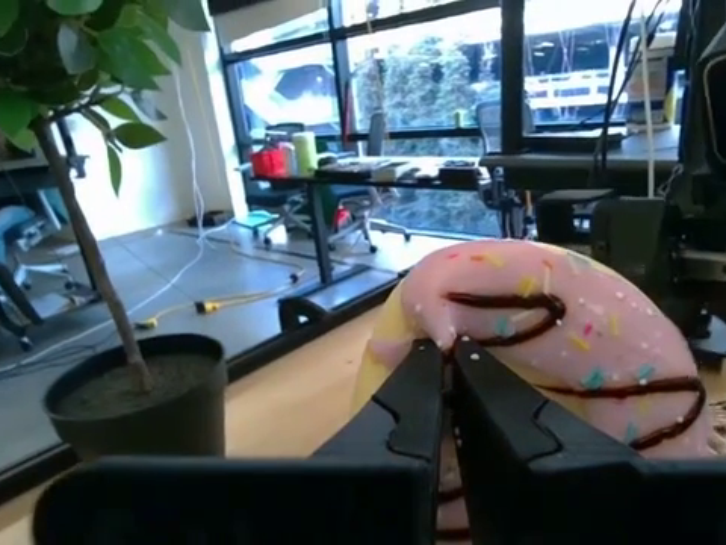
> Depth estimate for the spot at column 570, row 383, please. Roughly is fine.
10 cm or so.
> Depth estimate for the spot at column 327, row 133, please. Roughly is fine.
458 cm or so.
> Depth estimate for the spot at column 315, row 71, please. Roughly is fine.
447 cm or so.
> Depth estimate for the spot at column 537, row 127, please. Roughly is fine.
99 cm or so.
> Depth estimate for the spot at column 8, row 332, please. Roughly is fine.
314 cm or so.
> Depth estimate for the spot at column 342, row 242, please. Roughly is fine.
423 cm or so.
